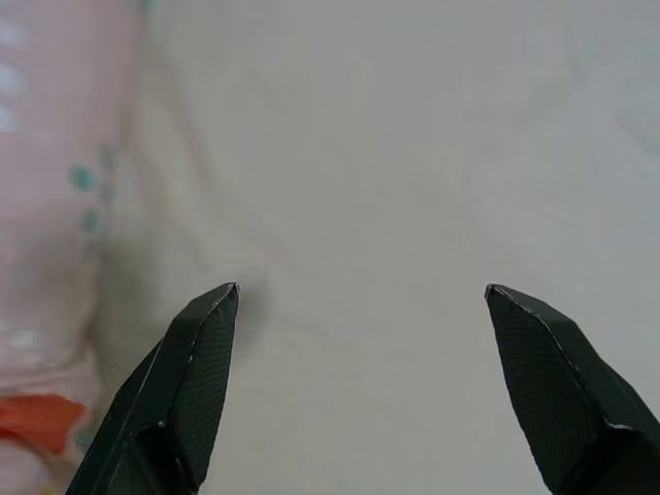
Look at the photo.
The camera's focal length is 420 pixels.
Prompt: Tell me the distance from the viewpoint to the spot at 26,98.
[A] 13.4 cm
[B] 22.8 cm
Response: B

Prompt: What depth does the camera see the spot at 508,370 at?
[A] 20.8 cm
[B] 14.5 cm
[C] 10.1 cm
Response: C

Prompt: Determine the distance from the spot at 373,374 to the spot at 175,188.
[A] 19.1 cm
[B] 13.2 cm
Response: A

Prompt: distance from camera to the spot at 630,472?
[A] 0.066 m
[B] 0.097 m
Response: A

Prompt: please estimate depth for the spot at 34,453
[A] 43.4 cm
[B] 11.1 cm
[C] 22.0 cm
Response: C

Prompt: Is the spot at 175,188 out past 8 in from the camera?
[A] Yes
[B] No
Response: A

